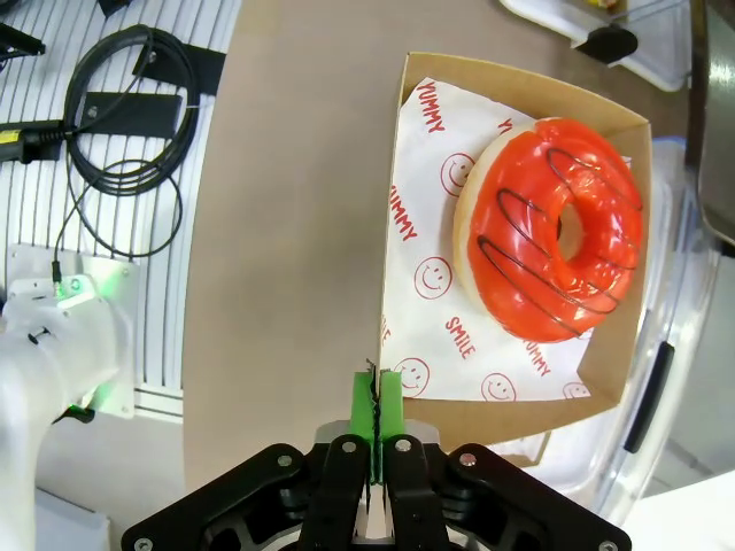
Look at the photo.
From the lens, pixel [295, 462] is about 9.8 cm away.
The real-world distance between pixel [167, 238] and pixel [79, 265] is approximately 13.9 cm.
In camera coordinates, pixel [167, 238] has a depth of 50.7 cm.
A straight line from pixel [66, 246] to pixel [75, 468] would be 138.8 cm long.
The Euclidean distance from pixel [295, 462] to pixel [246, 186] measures 32.7 cm.
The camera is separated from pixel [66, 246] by 48.0 cm.
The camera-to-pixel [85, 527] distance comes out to 126.7 cm.
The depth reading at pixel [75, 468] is 128.7 cm.
